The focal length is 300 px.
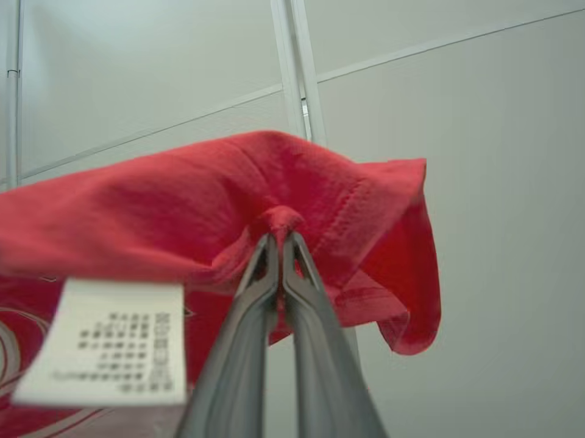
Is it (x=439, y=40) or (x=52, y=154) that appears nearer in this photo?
(x=439, y=40)

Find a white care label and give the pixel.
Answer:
[106, 340]

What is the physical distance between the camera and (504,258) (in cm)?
56.0

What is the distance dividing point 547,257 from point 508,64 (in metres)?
0.362

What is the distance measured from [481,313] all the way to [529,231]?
170 mm

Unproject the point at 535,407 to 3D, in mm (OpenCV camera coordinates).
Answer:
(420, 325, 525)

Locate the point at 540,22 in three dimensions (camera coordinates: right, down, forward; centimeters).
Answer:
(46.4, -36.9, 56.5)

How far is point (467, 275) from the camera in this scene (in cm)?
57.1

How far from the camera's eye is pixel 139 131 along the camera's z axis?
0.743m

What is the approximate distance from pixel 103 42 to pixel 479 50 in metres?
0.935

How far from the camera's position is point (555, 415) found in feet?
1.699

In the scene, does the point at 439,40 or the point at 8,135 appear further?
the point at 8,135

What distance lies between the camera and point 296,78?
0.667 metres

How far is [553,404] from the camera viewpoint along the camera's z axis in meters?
0.520

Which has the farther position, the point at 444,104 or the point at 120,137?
the point at 120,137

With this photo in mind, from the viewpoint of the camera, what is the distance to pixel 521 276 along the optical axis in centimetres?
55.1

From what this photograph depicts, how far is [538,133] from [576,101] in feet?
0.278

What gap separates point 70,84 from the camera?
810mm
